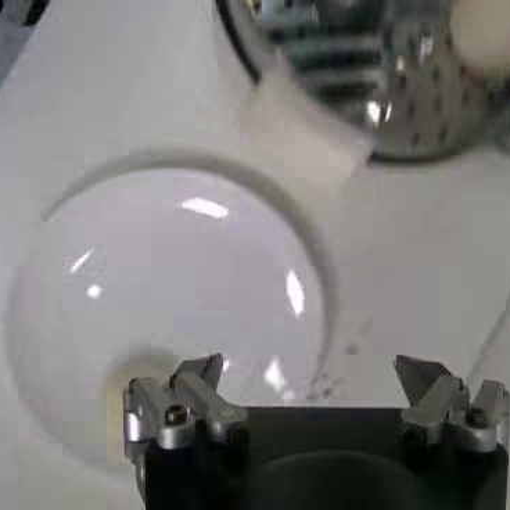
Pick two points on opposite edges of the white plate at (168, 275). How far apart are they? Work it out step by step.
Physical size: about 30.8 cm
Edges: (15, 372), (304, 248)
Size in pixels = sqrt((304 - 15)^2 + (372 - 248)^2) = 314 px
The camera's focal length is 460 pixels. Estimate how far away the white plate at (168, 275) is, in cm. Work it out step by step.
Distance from the camera = focal length * physical size / size in pixels = 460 * 30.8 / 314 = 45.1 cm
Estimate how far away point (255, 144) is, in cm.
47.8
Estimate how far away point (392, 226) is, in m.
0.52
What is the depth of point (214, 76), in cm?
46.9
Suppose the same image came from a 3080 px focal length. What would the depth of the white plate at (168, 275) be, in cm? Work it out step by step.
Distance from the camera = focal length * physical size / size in pixels = 3080 * 30.8 / 314 = 302.1 cm
